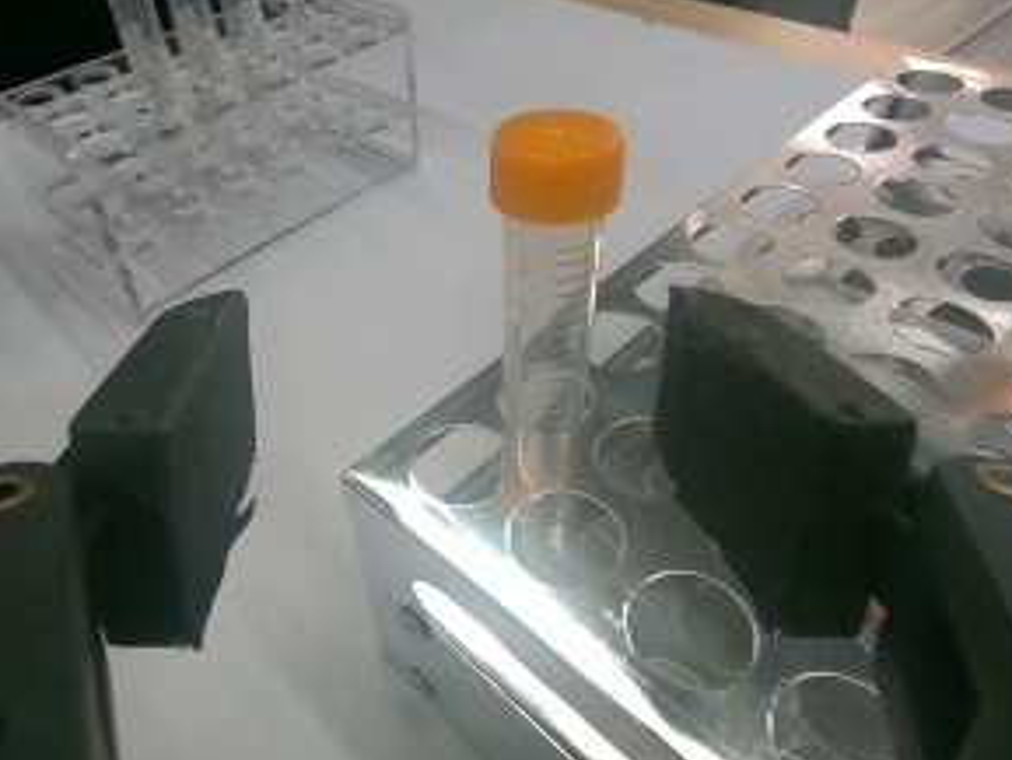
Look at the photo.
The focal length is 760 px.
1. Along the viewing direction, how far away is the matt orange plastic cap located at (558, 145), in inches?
4.6 in from the camera.
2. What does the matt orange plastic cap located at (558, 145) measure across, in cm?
I'd say 2.0 cm.
